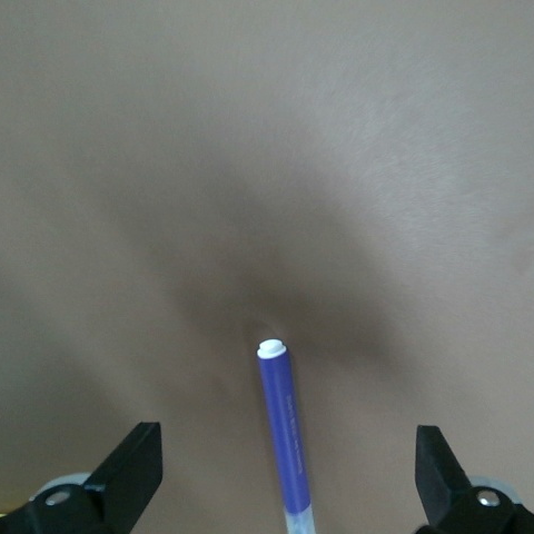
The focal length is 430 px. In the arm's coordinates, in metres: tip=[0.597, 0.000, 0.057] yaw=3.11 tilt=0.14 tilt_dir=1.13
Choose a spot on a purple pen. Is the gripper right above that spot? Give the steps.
Purple pen: at (275, 366)
Spot straight below the gripper: (304, 364)
Gap right in the picture ~ -0.014 m
Gap up in the picture ~ 0.002 m
Picture right, in the arm's axes = (cos(yaw), sin(yaw)) = (cos(3.11), sin(3.11)) = (-1.000, 0.032)
Picture up, in the arm's axes = (-sin(yaw), cos(yaw)) = (-0.032, -1.000)
Move = gap right * picture right + gap up * picture up = -0.014 * (-1.000, 0.032) + 0.002 * (-0.032, -1.000) = (0.014, -0.002) m
Target = tip + move = (0.597, 0.000) + (0.014, -0.002) = (0.611, -0.002) m
Length of the move = sqrt(0.014**2 + (-0.002)**2) = 0.014 m
Lined up (within 0.02 m)? 0.014 < 0.02, so yes
